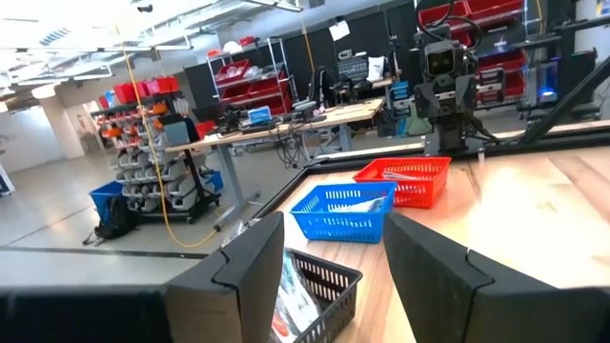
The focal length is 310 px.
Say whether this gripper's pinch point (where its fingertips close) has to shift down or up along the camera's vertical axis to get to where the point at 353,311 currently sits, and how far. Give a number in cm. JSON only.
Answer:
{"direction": "down", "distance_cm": 12.5}

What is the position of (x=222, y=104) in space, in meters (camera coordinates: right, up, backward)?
(-0.805, 0.663, -2.914)

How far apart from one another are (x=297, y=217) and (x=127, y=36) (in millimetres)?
5677

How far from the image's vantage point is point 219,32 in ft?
17.362

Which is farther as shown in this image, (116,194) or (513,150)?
(116,194)

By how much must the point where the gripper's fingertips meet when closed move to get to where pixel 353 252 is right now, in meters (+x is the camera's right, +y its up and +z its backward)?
(0.056, -0.095, -0.340)

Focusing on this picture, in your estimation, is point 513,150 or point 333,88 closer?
point 513,150

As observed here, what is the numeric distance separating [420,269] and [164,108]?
10.480 ft

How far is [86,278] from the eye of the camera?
98.51 inches

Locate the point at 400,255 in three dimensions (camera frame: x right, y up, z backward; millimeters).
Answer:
(27, -24, -90)

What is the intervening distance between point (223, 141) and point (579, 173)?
2.283m

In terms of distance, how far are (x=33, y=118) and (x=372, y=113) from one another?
5.858m

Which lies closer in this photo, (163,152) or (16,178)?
(163,152)

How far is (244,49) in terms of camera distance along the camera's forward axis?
5162 mm

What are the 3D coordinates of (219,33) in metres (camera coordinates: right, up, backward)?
(-1.519, 2.428, -5.296)

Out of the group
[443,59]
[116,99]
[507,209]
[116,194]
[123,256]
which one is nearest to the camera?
[507,209]

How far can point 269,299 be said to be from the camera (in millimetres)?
85

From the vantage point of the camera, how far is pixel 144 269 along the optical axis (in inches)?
95.88

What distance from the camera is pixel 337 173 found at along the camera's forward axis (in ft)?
2.627

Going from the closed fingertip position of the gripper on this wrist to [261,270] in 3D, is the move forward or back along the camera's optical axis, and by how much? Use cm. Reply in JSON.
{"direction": "back", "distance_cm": 3.4}

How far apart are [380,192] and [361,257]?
137mm

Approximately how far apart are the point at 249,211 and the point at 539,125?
2.778 m

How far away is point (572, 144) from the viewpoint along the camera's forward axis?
2.009 ft

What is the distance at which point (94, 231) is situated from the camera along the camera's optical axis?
3.418 meters

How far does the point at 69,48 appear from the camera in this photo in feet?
15.313

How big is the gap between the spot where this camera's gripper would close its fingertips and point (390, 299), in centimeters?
27.7

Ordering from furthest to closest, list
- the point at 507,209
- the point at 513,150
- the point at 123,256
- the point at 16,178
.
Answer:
1. the point at 16,178
2. the point at 123,256
3. the point at 513,150
4. the point at 507,209
